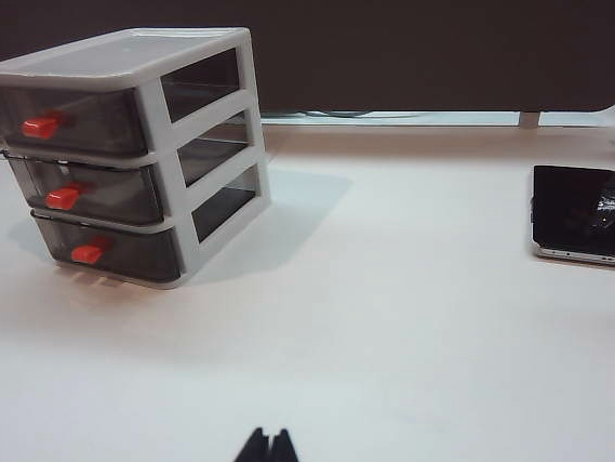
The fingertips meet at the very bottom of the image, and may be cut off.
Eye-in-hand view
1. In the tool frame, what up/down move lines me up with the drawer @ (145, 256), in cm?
10.2 cm down
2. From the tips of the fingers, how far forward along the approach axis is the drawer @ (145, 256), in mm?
236 mm
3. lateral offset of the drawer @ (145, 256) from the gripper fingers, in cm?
12.0 cm left
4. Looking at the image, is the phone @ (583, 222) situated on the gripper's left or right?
right
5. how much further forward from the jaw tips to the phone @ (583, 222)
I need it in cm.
30.6 cm
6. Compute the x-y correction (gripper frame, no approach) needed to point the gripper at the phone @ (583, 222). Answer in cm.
22.1 cm right, 10.7 cm down
